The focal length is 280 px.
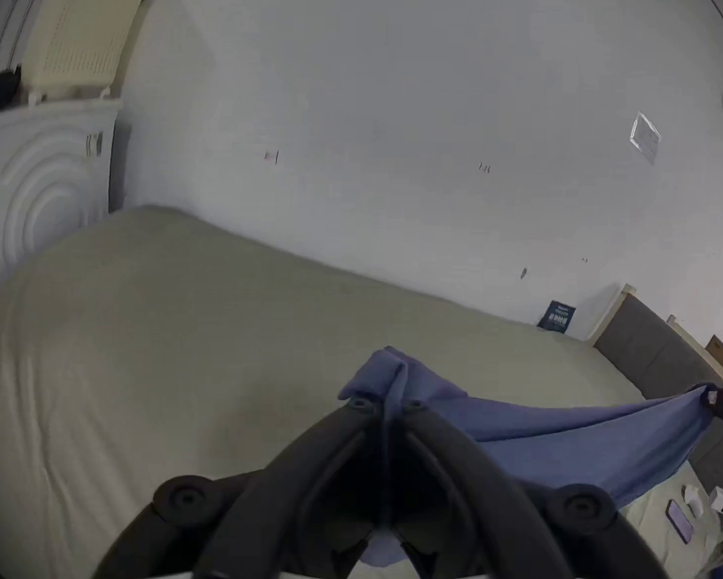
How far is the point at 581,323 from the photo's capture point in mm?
1048

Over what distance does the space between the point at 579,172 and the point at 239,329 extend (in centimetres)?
114.4

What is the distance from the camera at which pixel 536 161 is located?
0.743m

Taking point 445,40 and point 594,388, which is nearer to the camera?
point 445,40

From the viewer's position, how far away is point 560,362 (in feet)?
2.602

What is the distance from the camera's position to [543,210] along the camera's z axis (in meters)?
0.822

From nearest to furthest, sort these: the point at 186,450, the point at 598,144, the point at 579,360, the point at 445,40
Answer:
the point at 186,450
the point at 445,40
the point at 598,144
the point at 579,360

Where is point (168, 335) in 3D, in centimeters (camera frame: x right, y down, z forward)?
(-33.8, 8.5, 41.8)

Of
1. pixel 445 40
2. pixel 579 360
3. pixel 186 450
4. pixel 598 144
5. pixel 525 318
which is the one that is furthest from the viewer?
pixel 525 318

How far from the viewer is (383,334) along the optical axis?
0.660m

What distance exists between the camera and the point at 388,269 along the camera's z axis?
0.949 m

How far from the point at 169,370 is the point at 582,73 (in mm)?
1375

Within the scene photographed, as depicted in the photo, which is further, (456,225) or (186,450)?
(456,225)

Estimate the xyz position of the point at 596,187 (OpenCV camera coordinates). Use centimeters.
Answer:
(87.6, -37.2, 75.6)

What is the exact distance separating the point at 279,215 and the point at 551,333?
115.2 cm

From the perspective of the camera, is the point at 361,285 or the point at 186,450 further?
the point at 361,285

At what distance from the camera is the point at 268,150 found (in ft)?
2.548

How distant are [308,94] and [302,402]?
0.801 meters

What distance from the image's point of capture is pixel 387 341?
2.107 ft

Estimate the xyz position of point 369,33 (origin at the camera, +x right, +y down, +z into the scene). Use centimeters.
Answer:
(0.4, -74.2, 59.1)

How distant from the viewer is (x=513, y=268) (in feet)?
3.063

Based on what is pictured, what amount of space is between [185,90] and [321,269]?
78.7 centimetres

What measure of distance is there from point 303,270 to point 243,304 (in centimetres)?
25.8
